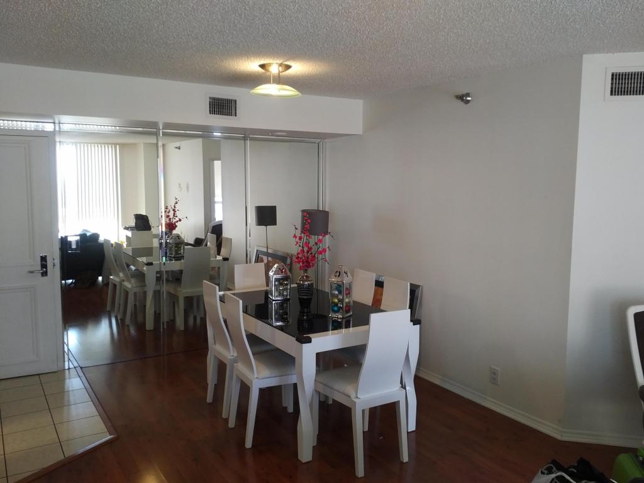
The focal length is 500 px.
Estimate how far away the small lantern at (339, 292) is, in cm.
358.3
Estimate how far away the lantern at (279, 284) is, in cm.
409.4
